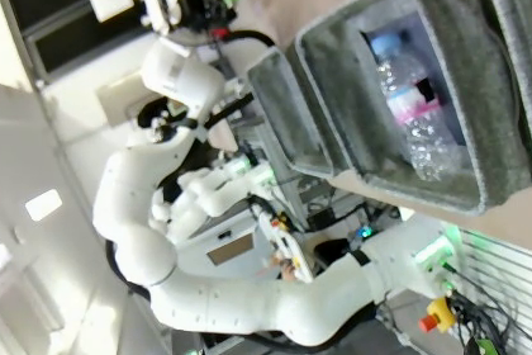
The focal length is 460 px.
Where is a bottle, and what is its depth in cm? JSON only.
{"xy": [431, 147], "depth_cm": 48.3}
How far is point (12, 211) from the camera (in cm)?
324.6
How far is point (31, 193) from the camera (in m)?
3.846
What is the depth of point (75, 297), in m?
3.699
